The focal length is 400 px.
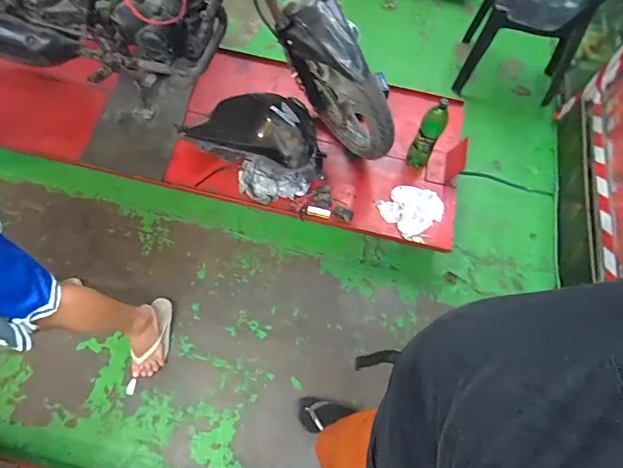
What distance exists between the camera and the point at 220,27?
1.271 meters

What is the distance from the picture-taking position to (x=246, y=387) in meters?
1.351

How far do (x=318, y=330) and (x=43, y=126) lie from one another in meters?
1.788

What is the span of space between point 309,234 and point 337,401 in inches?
24.99

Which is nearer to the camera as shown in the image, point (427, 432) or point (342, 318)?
point (427, 432)

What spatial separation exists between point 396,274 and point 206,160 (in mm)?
826

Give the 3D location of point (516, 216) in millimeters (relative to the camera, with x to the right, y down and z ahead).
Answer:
(874, -77, 1696)

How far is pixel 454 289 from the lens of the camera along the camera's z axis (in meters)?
1.509

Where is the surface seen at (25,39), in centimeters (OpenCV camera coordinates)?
(-88.7, -60.2, 123.4)

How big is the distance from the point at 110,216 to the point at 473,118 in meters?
1.579

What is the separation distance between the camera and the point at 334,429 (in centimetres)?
82.6

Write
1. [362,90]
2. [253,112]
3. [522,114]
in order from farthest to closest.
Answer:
[522,114], [253,112], [362,90]

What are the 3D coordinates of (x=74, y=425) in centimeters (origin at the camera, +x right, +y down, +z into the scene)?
(-75.7, 61.1, 127.3)

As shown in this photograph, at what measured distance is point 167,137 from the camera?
1.661 meters

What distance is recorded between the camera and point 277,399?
1357mm

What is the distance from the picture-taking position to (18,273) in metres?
0.894

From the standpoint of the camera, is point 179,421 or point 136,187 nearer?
point 179,421

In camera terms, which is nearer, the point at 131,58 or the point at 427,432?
the point at 427,432

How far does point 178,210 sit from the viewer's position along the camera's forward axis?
5.197 ft

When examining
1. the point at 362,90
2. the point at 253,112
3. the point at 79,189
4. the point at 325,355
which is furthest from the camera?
the point at 79,189

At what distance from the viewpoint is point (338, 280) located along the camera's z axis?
150.0cm

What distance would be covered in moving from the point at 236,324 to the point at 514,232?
1202 mm

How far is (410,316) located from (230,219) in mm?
790
